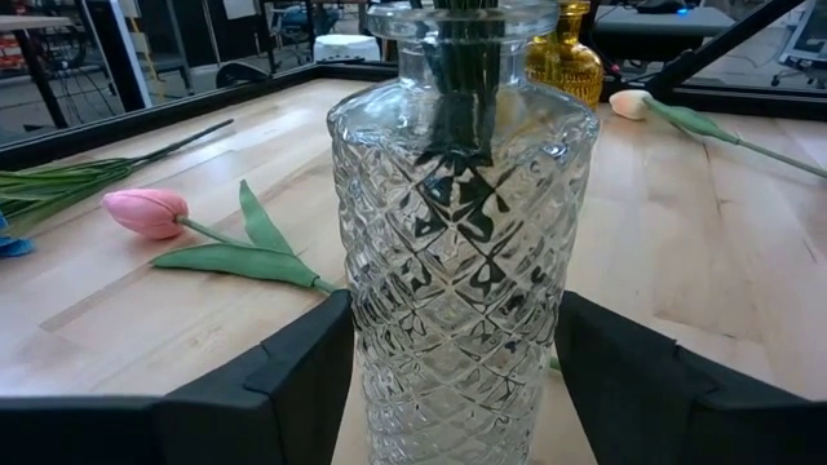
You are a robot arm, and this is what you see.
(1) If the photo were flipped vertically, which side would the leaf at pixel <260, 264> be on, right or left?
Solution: Left.
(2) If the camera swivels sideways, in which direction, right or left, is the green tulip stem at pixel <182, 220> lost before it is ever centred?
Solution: Right.
